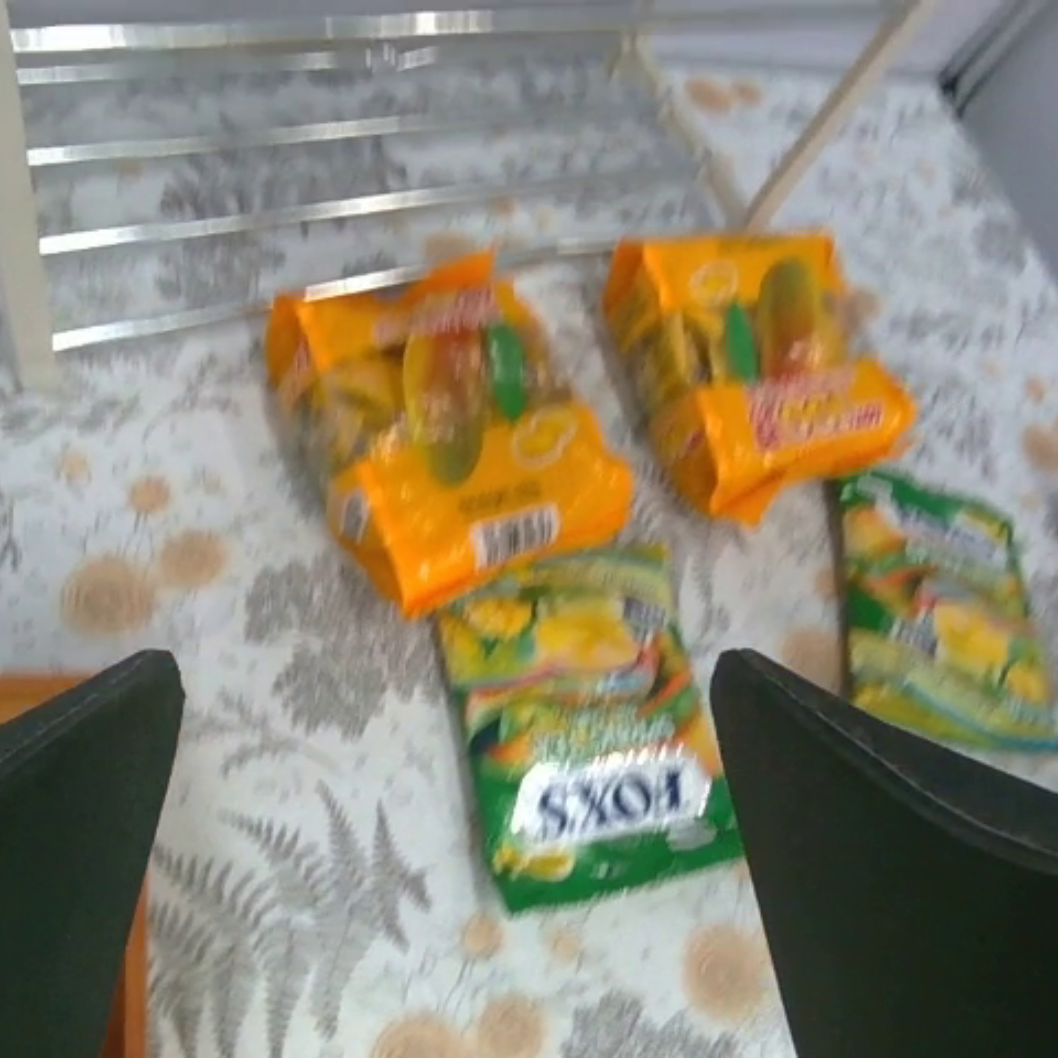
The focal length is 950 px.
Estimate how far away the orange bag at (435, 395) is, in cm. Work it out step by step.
Physical size ≈ 14.2 cm
Edge pixels: (394, 297), (507, 565)
Apparent size = √((507 - 394)² + (565 - 297)²) = 291 px
Distance from the camera = focal length · physical size / apparent size = 950 · 14.2 / 291 = 46.4 cm
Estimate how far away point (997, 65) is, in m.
0.831
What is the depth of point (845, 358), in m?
0.531
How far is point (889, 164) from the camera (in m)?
0.743
